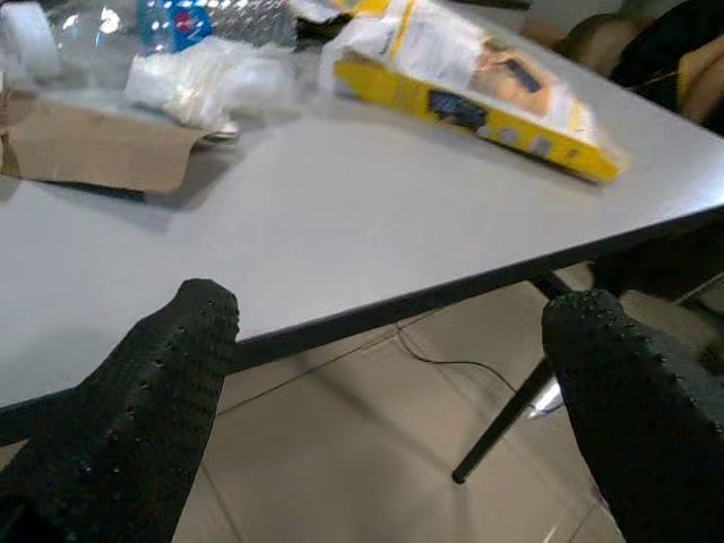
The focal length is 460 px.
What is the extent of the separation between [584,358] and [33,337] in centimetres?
14.2

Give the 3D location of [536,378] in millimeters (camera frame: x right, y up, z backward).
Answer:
(254, -168, -663)

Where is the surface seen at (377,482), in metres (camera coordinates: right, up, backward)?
(0.028, -0.405, -0.839)

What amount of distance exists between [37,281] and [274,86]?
0.475 feet

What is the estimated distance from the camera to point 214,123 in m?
0.219

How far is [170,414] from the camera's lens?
67 mm

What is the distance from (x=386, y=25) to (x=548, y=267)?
0.579ft

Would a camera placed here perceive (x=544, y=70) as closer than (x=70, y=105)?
No

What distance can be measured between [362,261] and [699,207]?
0.274m

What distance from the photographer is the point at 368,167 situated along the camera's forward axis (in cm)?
25.0

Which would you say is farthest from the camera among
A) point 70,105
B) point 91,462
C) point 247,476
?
point 247,476

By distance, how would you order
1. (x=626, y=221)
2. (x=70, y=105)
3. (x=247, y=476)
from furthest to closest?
(x=247, y=476)
(x=626, y=221)
(x=70, y=105)

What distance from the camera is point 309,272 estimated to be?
0.584 feet

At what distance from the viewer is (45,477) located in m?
0.050

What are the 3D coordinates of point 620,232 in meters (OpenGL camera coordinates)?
(0.151, 0.018, -0.266)

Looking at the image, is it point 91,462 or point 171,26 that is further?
point 171,26

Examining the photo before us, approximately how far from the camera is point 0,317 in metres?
0.132

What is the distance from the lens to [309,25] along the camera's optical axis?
0.376 metres

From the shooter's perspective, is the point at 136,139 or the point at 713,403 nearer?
the point at 713,403

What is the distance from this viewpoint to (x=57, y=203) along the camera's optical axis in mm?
171

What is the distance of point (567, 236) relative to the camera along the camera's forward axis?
248 millimetres

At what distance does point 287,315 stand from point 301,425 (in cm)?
78.4

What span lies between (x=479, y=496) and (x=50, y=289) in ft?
2.967
